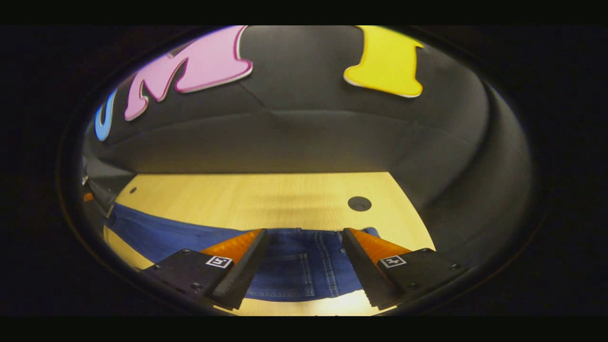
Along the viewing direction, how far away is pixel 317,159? 36.1 centimeters
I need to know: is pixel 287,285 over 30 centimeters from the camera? No
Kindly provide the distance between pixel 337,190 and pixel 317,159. 10.0 centimeters
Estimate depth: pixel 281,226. 28.4 centimeters
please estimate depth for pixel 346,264 19.1 centimeters
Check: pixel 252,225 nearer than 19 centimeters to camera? No
